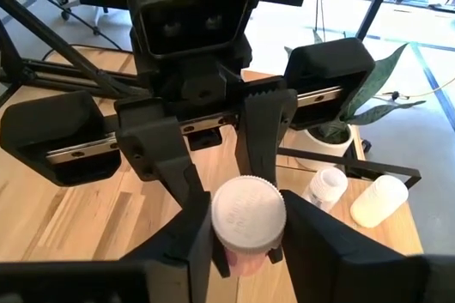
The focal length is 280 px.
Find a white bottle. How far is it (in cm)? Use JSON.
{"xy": [384, 196], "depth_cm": 27.3}
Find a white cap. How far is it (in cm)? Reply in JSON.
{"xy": [248, 210], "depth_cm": 9.3}
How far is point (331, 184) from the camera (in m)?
0.274
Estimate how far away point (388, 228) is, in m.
0.317
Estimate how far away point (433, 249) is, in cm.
140.1
